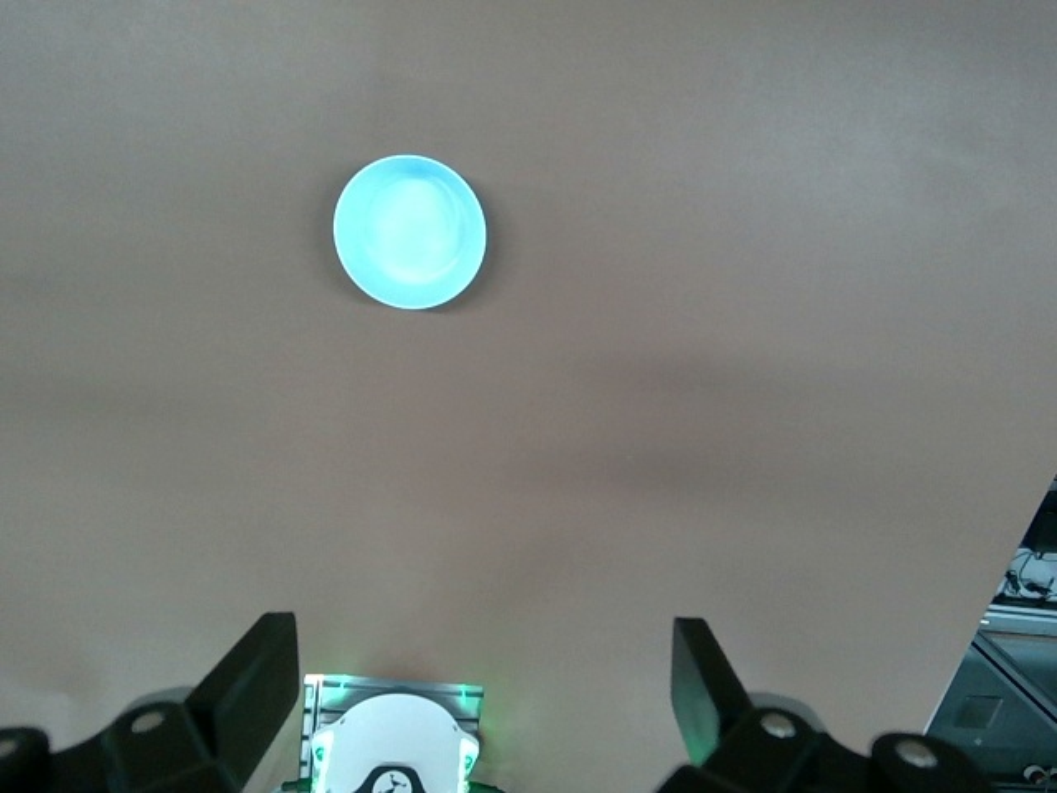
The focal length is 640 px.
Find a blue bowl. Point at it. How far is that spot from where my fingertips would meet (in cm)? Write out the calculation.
Where the fingertips would meet: pixel (490, 631), depth ≈ 16.4 cm
Blue bowl: pixel (408, 218), depth ≈ 54.3 cm
Ahead = object depth - fingertip depth = 54.3 - 16.4 = 37.9 cm
Right of the fingertips ≈ -9.5 cm
Down from the fingertips ≈ -21.3 cm
Distance = √(ahead² + right² + down²) = √(37.9² + (-9.5)² + (-21.3)²) = 44.5 cm
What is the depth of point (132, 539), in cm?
61.4
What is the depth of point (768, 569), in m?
0.697
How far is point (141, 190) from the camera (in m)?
0.515
